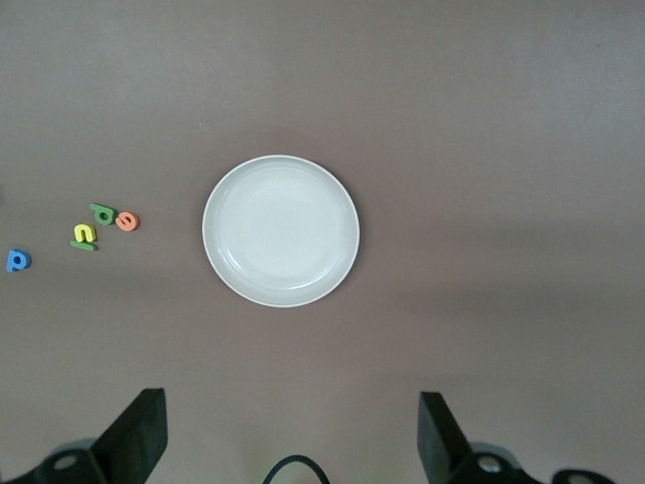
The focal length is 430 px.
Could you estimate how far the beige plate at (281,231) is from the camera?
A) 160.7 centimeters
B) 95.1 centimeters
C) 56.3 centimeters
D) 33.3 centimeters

C

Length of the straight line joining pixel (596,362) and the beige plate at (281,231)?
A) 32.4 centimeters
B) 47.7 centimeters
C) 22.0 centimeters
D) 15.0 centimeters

B

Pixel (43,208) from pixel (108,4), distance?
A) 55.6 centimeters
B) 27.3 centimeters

B

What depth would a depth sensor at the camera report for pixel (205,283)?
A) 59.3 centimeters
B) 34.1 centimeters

A

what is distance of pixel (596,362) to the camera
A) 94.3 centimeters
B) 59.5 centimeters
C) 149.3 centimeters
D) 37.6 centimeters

B

